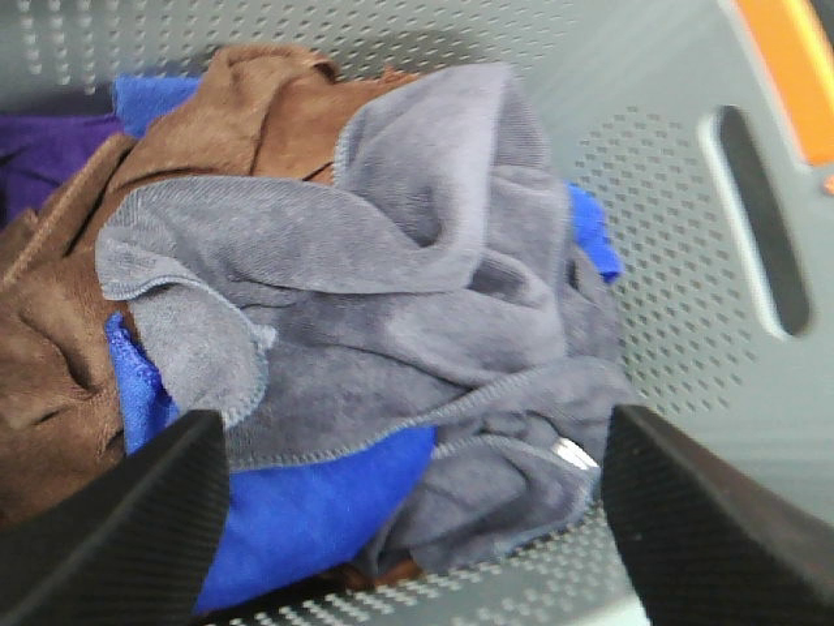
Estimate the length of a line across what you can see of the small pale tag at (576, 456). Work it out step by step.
Physical size ~ 2.1 cm
Endpoints: (556, 442), (591, 468)
Size in the image = sqrt((591 - 556)**2 + (468 - 442)**2) = 44 px
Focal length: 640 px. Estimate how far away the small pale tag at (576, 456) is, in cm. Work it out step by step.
Depth = focal length * physical size / size in the image = 640 * 2.1 / 44 = 30.5 cm
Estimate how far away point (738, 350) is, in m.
0.324
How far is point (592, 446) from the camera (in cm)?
33.1
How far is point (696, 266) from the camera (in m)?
0.344
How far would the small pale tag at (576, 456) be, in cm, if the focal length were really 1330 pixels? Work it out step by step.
Depth = focal length * physical size / size in the image = 1330 * 2.1 / 44 = 63.5 cm
